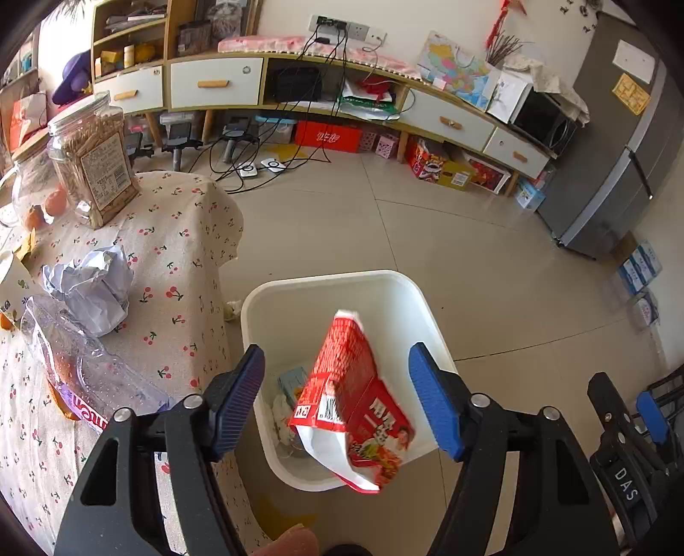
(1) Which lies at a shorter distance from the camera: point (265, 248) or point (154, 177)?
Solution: Point (154, 177)
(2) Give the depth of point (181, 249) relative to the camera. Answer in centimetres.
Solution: 23.4cm
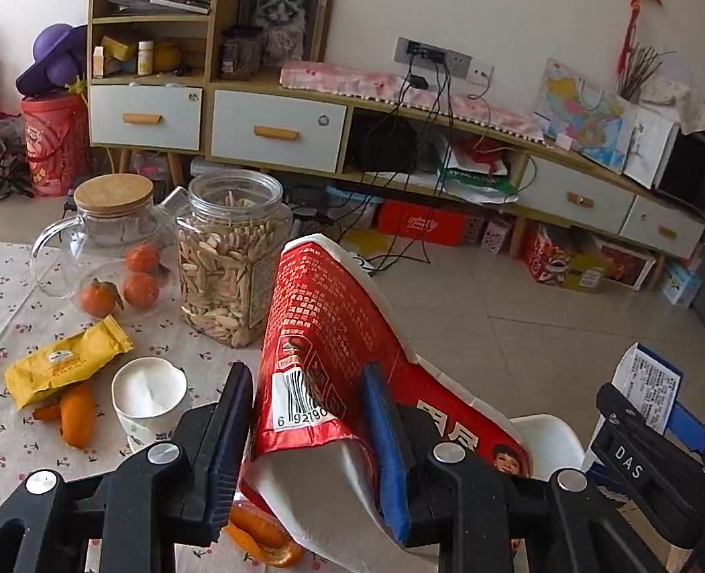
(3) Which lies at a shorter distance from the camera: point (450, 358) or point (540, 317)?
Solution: Point (450, 358)
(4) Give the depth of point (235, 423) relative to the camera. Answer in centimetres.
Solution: 9.0cm
